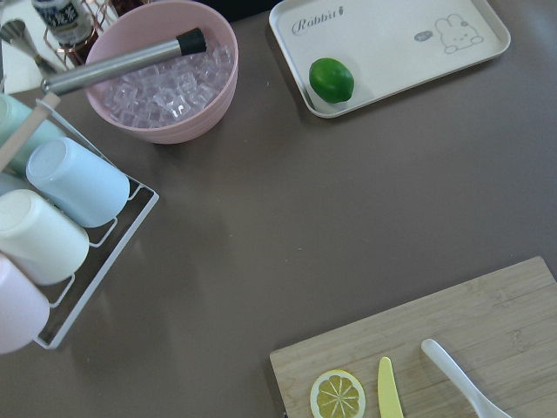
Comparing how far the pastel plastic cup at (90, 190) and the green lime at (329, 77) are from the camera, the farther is the green lime.
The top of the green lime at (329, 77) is 0.051m above the work surface.
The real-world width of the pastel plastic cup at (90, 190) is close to 0.066m.
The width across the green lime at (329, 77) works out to 0.058m.
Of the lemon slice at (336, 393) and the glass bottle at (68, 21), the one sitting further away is the glass bottle.
